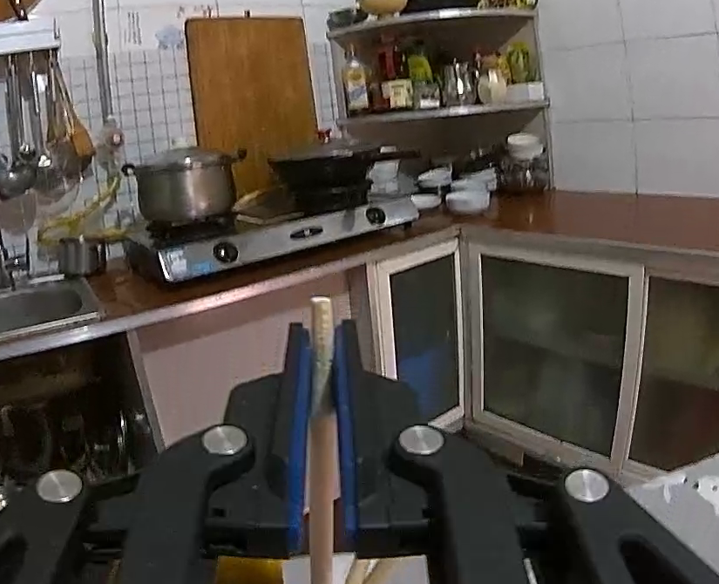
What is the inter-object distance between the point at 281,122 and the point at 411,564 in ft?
5.02

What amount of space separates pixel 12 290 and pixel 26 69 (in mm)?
589

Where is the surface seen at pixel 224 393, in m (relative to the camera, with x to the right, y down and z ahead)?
(-0.294, 0.232, 1.159)

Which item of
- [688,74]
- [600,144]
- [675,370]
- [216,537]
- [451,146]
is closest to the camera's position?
[216,537]

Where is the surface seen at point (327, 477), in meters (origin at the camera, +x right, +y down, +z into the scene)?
(-0.007, 0.043, 0.118)

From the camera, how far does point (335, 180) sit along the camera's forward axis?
4.582 feet

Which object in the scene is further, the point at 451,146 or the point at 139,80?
the point at 451,146

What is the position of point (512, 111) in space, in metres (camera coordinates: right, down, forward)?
(0.552, -0.623, 1.779)

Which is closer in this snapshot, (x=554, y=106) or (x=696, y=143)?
(x=696, y=143)

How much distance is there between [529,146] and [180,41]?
3.906 ft

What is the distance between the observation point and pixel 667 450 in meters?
1.14

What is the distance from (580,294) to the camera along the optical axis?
1.22 metres

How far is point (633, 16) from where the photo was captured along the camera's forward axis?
1.35m

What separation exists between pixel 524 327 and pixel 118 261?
1113mm

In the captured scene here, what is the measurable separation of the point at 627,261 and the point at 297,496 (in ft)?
3.82

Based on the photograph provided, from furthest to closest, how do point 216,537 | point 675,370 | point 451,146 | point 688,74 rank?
point 451,146 → point 688,74 → point 675,370 → point 216,537

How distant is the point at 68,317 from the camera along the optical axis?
94.1 centimetres

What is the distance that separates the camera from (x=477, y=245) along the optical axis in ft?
4.65

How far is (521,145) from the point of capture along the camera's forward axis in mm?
1726

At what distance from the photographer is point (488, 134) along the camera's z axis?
1884mm

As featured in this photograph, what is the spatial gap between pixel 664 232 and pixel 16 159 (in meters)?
1.62

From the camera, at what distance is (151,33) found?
4.480 feet
